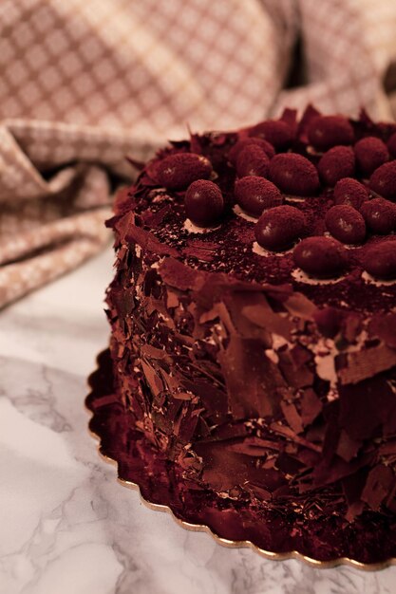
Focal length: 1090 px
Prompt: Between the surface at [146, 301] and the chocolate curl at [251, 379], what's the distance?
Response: 5.9 centimetres

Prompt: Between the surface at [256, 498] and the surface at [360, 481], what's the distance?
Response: 4.7 centimetres

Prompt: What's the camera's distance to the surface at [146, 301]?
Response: 45.1 centimetres

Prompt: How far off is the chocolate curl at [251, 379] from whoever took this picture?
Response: 42.2 centimetres

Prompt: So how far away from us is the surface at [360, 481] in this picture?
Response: 42.9 centimetres

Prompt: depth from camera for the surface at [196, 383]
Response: 43.9 centimetres

